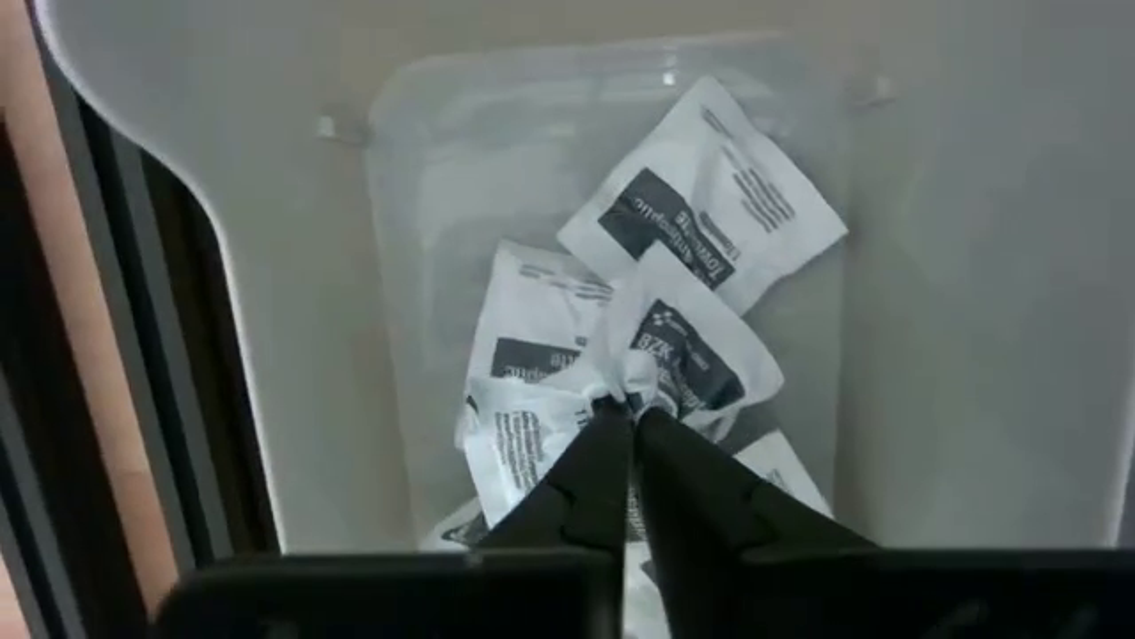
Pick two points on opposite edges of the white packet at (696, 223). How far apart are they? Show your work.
Actual size ~ 4.6 cm
Edges: (632, 153), (761, 294)
Apparent size = sqrt((761 - 632)**2 + (294 - 153)**2) = 191 px
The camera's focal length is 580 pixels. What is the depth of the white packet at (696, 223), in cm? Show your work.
Distance from the camera = focal length * actual size / apparent size = 580 * 4.6 / 191 = 14.0 cm
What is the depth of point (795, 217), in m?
0.14
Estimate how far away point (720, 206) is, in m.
0.14
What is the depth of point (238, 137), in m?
0.10
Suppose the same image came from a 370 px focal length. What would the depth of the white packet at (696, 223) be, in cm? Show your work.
Distance from the camera = focal length * actual size / apparent size = 370 * 4.6 / 191 = 8.9 cm
